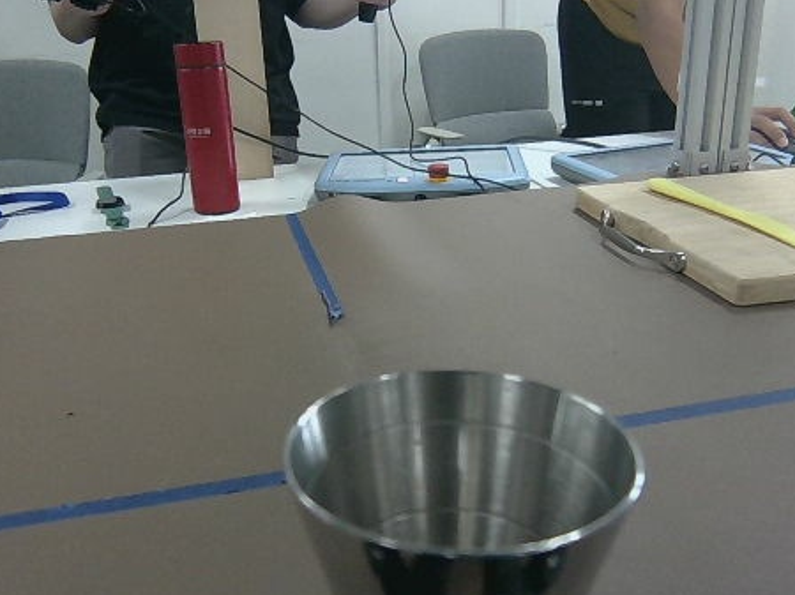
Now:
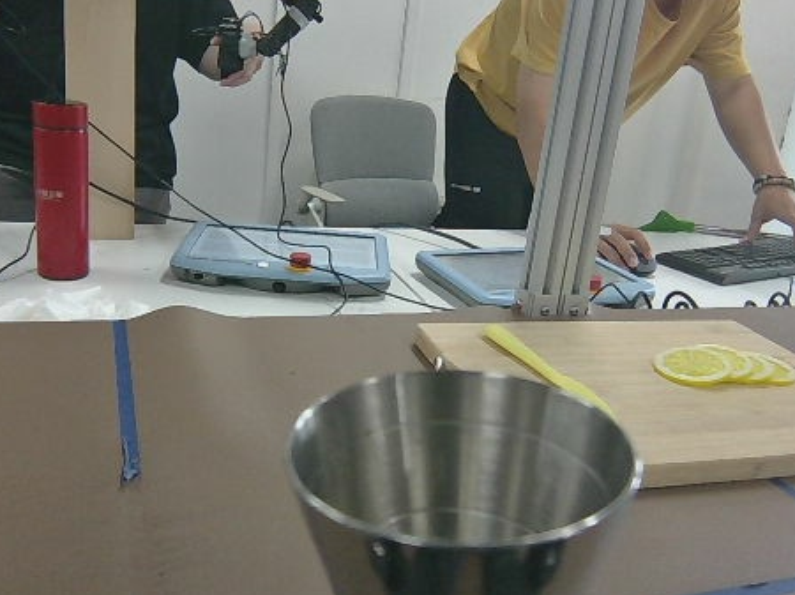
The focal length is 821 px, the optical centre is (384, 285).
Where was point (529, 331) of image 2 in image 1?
[692, 182]
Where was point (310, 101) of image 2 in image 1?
[416, 43]
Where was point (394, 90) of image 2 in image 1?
[500, 24]
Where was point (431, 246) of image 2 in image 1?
[564, 151]
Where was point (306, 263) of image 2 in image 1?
[445, 173]
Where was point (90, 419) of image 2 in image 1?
[287, 282]
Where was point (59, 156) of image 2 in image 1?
[203, 93]
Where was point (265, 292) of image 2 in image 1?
[408, 205]
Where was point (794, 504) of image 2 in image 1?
out of view
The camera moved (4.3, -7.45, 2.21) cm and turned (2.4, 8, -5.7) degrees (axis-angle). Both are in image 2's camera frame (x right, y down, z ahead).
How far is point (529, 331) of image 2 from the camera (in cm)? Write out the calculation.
Match in image 1: (692, 182)
Lens distortion: small
Without the rotation = (692, 182) rotated by (-2.4, -8, 5.7) degrees = (573, 244)
Shift in y = 244 - 331 = -87 px
Pixels from centre = 244 - 285 = -41 px
Depth = (focal length × move down - pixels from centre × move ahead) / shift = (821 × (-7.45) - (-41) × 2.21) / (-87) = (-6116.45 - (-90.61)) / (-87) = -6025.84 / (-87) = 69.3 cm
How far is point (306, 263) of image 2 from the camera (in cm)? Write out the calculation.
Match in image 1: (445, 173)
Lens distortion: small
Without the rotation = (445, 173) rotated by (-2.4, -8, 5.7) degrees = (339, 209)
Shift in y = 209 - 263 = -54 px
Pixels from centre = 209 - 285 = -76 px
Depth = (focal length × move down - pixels from centre × move ahead) / shift = (821 × (-7.45) - (-76) × 2.21) / (-54) = (-6116.45 - (-167.96)) / (-54) = -5948.49 / (-54) = 110.2 cm
